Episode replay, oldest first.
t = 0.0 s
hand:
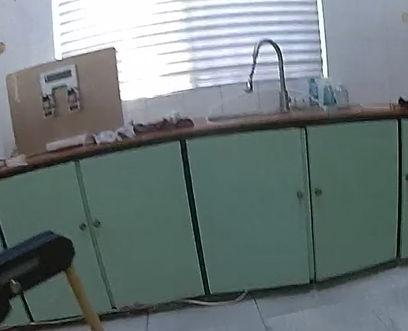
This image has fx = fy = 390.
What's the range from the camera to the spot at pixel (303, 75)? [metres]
2.07 meters, roughly.
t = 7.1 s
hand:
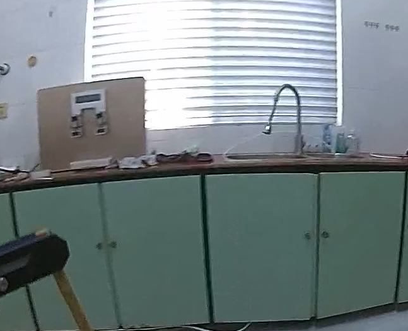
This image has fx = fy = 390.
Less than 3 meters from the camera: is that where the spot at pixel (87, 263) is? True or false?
true
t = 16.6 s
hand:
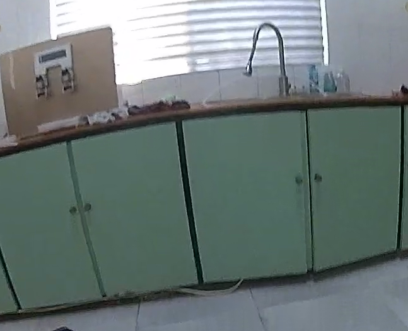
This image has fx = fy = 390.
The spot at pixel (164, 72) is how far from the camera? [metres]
Roughly 1.98 meters from the viewpoint.
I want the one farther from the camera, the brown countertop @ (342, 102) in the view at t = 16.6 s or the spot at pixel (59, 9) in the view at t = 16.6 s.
The spot at pixel (59, 9) in the view at t = 16.6 s is more distant.
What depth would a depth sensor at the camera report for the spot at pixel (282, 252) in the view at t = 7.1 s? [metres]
About 1.64 meters.
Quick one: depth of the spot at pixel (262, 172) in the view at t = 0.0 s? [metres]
I'd estimate 1.55 meters.
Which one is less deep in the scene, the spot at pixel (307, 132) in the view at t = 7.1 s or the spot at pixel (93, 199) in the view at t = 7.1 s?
Looks like the spot at pixel (93, 199) in the view at t = 7.1 s.
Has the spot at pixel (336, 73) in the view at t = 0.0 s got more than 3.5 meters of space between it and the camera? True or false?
false
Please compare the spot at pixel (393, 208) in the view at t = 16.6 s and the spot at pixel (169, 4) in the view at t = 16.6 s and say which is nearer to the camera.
The spot at pixel (393, 208) in the view at t = 16.6 s is closest.
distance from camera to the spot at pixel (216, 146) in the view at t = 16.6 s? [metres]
Estimated at 1.49 meters.
